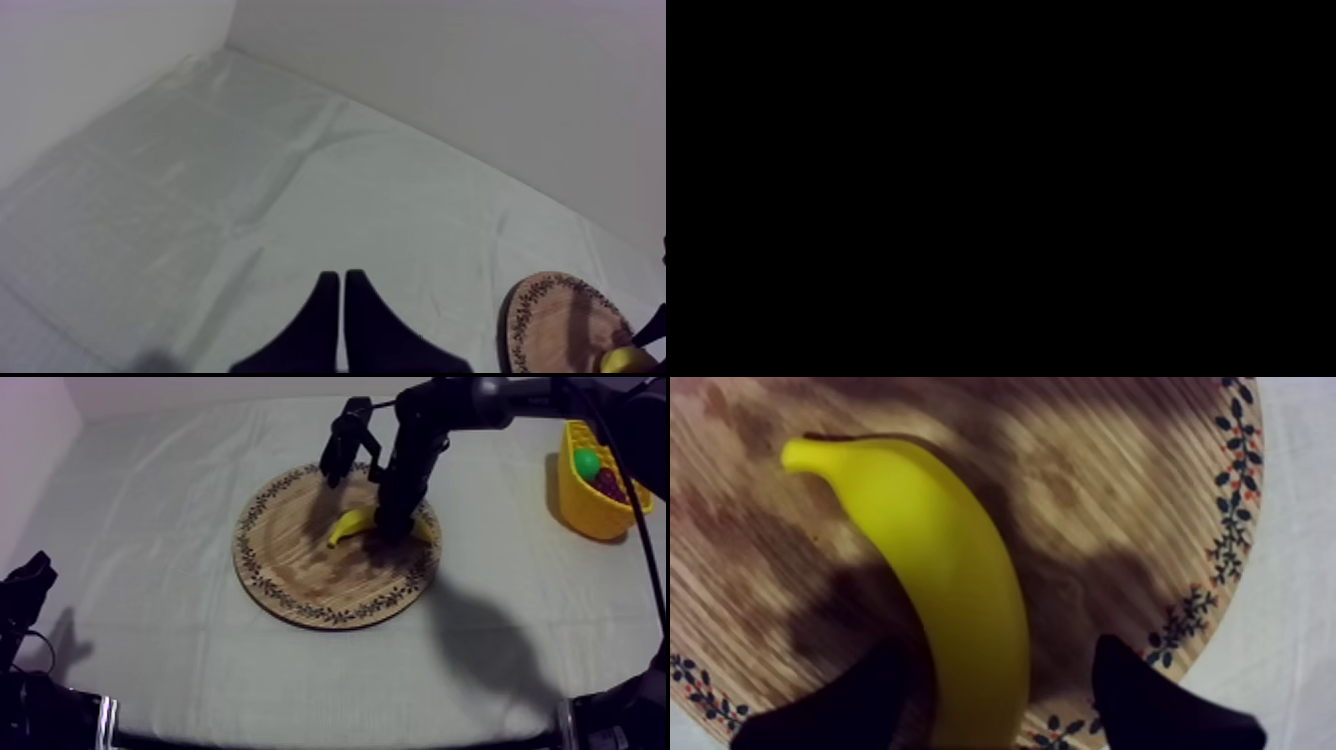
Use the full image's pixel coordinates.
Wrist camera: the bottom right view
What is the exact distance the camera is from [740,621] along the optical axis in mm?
125

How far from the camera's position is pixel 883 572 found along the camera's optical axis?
0.131m

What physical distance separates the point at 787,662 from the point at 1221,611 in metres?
0.179

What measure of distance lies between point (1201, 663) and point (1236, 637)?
22mm

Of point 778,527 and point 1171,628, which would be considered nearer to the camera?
point 778,527

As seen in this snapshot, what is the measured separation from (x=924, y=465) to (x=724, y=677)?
0.416ft

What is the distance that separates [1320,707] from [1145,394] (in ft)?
0.808

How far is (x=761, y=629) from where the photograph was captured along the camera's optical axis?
5.02 inches

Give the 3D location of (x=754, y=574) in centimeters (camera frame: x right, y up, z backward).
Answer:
(-9.9, -0.4, -12.3)

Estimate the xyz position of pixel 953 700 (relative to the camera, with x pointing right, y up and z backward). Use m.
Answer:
(-0.018, -0.041, -0.111)

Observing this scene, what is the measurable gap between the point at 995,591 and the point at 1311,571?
0.571 feet

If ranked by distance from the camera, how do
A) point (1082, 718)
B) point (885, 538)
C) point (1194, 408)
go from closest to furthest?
point (885, 538) → point (1194, 408) → point (1082, 718)

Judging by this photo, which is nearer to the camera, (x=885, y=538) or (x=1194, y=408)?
(x=885, y=538)

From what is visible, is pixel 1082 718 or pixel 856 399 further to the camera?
pixel 1082 718

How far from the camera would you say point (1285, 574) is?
0.159 meters

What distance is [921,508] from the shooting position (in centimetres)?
9.9

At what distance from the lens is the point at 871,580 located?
131 millimetres

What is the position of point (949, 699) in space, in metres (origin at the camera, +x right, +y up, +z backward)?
(-0.020, -0.041, -0.112)

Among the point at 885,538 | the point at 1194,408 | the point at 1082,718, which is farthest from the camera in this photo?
the point at 1082,718

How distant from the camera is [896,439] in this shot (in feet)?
0.393

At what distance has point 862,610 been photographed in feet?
0.435

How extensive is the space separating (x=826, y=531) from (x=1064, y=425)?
0.297ft

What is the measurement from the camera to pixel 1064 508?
132 millimetres
